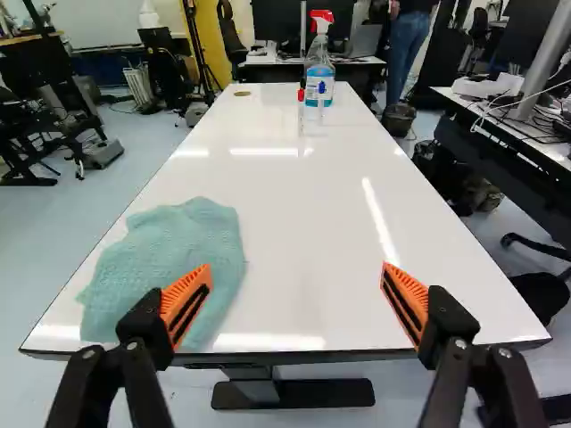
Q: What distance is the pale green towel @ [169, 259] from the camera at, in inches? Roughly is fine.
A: 10 inches.
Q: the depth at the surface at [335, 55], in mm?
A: 1881 millimetres.
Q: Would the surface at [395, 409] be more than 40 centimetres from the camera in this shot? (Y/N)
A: Y.
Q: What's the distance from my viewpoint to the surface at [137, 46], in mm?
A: 3408 millimetres.
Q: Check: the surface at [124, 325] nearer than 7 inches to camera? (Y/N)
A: Y.
